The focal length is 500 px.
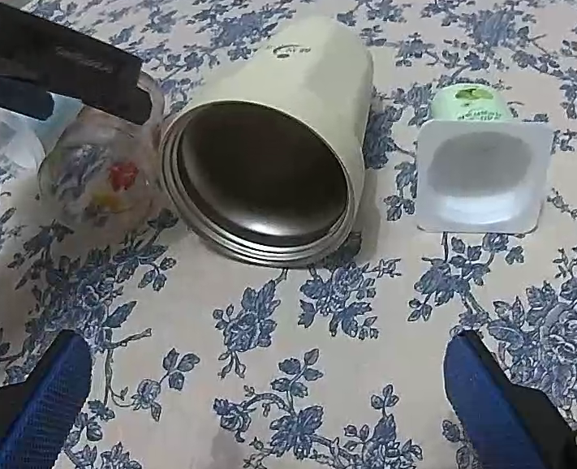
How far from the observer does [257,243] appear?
24.8 cm

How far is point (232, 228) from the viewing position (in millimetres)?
250

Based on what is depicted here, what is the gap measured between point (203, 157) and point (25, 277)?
0.427ft

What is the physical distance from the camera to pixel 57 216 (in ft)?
0.97

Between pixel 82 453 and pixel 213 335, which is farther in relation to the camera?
pixel 213 335

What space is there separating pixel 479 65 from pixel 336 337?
0.813ft

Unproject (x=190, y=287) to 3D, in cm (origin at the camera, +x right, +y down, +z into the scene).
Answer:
(-4.8, 2.7, 24.4)

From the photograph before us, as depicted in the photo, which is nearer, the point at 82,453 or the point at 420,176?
the point at 82,453

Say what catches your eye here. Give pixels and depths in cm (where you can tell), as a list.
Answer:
- glass (101, 178)
- tumbler (279, 154): 23.4 cm

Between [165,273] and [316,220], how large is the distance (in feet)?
0.27

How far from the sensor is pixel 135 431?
195mm

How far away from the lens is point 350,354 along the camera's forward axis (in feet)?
0.68

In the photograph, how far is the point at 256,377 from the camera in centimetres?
20.6

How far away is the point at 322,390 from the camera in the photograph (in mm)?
198

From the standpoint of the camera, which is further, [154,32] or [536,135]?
[154,32]

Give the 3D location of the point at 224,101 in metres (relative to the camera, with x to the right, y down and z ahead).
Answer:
(-0.025, -0.052, 0.188)

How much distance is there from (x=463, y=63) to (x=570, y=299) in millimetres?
214

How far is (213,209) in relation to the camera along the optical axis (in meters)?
0.25
